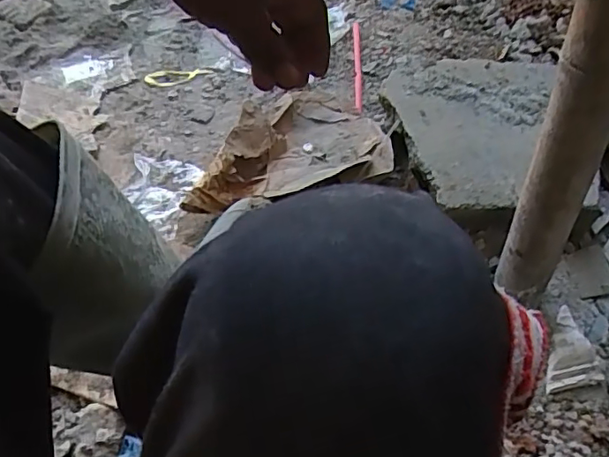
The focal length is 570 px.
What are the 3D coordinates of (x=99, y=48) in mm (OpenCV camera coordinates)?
(-375, -328, 1033)

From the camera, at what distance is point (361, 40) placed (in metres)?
0.95

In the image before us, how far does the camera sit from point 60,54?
1017 mm

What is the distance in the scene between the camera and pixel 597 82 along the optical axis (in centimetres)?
45.8

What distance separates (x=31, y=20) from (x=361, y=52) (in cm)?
62.8

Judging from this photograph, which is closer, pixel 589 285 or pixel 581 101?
pixel 581 101

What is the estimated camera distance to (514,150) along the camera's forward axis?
744 millimetres

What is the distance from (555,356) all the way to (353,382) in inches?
23.66

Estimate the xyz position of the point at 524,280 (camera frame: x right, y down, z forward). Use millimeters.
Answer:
(250, 60, 641)

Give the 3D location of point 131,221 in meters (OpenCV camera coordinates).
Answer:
(-0.142, -0.005, 0.464)

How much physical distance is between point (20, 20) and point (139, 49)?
0.811ft

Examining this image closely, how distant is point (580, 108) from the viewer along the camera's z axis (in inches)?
18.98

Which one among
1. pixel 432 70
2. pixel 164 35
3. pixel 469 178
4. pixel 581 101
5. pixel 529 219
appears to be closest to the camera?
pixel 581 101

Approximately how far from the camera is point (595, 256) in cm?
75.6

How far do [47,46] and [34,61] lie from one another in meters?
0.04

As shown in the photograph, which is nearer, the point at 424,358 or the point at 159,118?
the point at 424,358

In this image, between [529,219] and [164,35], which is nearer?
[529,219]

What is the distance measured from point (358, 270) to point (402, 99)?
66.2 centimetres

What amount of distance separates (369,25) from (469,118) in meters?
0.32

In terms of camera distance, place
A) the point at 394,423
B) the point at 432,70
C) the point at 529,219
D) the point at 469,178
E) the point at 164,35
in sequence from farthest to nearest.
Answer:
the point at 164,35
the point at 432,70
the point at 469,178
the point at 529,219
the point at 394,423

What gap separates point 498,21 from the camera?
1.01 meters

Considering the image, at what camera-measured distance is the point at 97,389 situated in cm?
65.1

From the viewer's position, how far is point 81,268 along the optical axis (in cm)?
39.3
